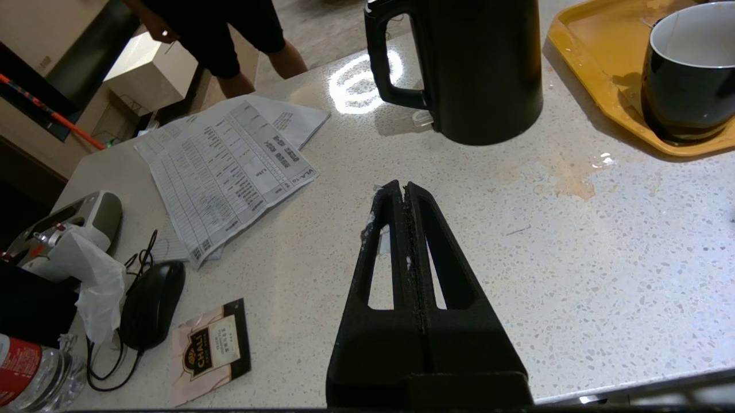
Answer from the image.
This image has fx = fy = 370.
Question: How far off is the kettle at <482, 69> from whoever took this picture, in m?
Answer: about 0.384 m

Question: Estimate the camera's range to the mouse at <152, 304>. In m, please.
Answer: about 0.453 m

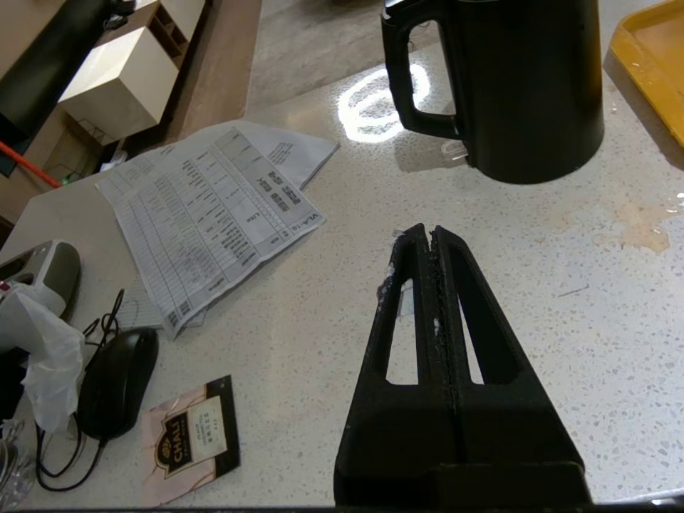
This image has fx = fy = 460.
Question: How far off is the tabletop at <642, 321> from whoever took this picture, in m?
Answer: about 0.322 m

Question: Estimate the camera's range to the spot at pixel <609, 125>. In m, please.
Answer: about 0.444 m

